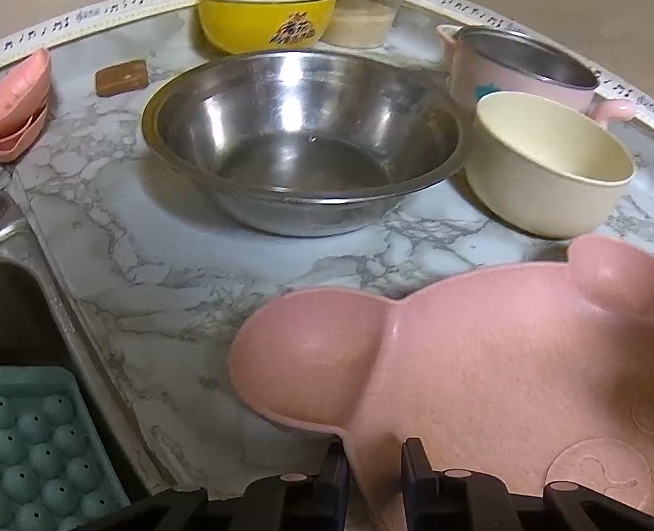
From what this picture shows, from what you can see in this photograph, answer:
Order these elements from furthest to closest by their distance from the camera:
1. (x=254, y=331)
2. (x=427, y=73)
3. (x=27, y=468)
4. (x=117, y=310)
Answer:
1. (x=427, y=73)
2. (x=27, y=468)
3. (x=117, y=310)
4. (x=254, y=331)

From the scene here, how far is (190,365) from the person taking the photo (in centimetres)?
21.2

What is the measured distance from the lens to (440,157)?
0.269m

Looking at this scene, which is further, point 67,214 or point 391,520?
point 67,214

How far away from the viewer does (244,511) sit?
7.9cm

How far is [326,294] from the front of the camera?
0.631 ft

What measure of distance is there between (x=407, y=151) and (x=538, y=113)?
0.111 m

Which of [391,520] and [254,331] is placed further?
[254,331]

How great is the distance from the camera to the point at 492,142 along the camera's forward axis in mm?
270

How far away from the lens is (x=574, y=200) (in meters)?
0.256

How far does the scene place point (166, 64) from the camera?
445 mm

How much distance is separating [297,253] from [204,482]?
13.3cm

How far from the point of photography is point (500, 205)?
0.948 feet

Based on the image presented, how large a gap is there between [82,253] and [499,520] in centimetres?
25.8

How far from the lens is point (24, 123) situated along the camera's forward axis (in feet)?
1.038

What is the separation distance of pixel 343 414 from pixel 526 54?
1.277 feet

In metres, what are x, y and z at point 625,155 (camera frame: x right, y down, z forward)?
(0.201, -0.083, 0.285)

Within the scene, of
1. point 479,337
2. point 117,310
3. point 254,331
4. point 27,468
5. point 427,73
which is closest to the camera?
point 254,331

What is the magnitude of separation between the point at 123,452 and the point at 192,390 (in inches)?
1.70

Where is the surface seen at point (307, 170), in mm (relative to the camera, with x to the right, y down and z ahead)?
(-14, -64, 322)

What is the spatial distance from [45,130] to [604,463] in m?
0.453

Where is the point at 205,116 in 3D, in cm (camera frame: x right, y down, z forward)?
(-8.1, -10.0, 30.7)

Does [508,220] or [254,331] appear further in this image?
[508,220]
